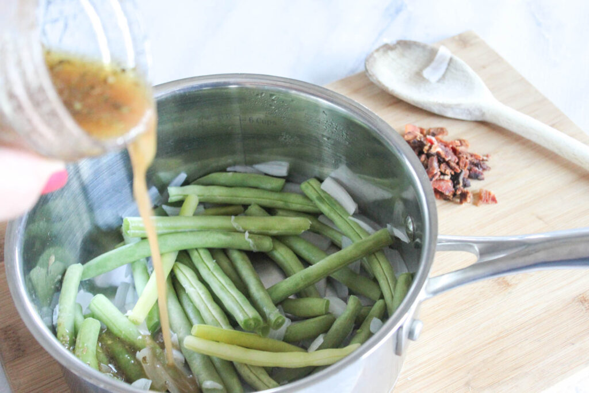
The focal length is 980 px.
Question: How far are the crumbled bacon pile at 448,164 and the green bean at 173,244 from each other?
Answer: 5.1 inches

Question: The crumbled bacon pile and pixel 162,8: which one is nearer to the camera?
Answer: the crumbled bacon pile

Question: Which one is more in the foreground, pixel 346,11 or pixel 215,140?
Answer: pixel 215,140

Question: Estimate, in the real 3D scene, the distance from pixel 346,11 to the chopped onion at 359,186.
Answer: 6.2 inches

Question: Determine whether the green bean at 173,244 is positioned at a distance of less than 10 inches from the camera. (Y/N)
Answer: N

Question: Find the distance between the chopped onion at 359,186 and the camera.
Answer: 17.0 inches

